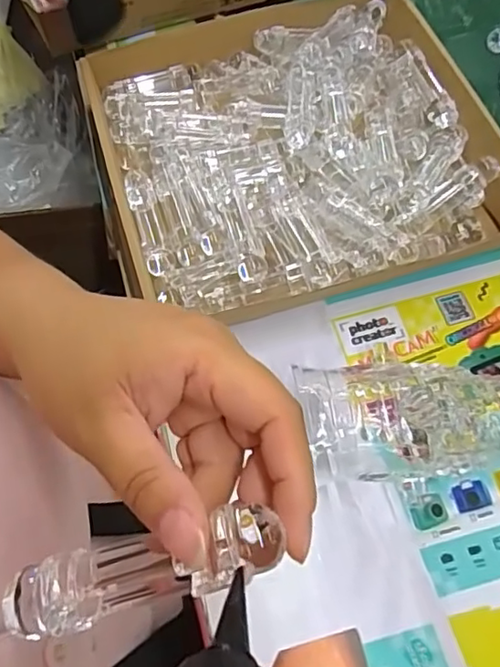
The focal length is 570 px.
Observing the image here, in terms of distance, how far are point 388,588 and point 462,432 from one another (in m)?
0.108

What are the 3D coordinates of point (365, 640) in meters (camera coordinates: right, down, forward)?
(0.066, 0.180, 0.389)

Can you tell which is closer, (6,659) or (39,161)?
(6,659)

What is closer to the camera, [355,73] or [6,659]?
[6,659]

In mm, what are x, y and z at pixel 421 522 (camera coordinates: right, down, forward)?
(109, 118, 415)

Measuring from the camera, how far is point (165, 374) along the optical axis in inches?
7.75

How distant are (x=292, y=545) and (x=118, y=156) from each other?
1.297ft

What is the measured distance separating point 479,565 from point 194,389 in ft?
0.966

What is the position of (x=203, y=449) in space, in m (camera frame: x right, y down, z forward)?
(-0.019, 0.041, 0.221)

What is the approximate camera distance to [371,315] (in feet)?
1.495

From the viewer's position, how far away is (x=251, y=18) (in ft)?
1.610

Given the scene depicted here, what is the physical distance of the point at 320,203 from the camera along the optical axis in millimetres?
449

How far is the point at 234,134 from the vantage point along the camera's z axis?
1.488 feet

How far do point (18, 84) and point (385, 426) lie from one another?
636 millimetres

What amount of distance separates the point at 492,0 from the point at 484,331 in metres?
0.417

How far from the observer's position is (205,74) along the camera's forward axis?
1.658ft

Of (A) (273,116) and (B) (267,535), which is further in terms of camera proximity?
(A) (273,116)

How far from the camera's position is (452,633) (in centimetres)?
39.4

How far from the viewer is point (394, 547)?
0.408 m

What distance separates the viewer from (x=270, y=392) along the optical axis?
193 mm

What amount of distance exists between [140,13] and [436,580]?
0.533 meters

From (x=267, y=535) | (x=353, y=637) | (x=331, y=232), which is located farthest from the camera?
(x=331, y=232)

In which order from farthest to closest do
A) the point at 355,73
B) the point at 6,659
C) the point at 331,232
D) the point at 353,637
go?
the point at 355,73
the point at 331,232
the point at 353,637
the point at 6,659
